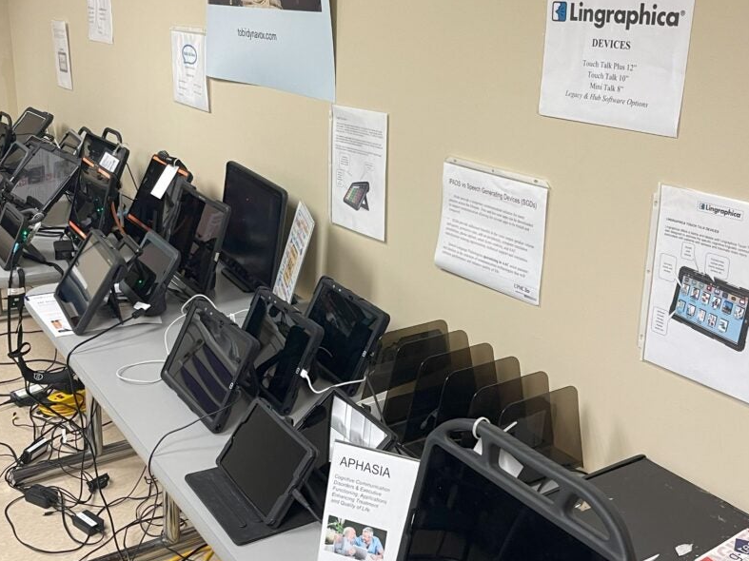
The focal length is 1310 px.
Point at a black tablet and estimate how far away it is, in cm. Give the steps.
Position in the image: (208, 363)
Opposite edges: (207, 300), (208, 429)
Apparent size = √((208 - 207)² + (429 - 300)²) = 129 px
True size ≈ 23.2 cm
Depth = focal length × true size / apparent size = 1310 × 23.2 / 129 = 235.6 cm
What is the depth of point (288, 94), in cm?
275.3
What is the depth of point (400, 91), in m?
2.398
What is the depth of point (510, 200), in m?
2.186
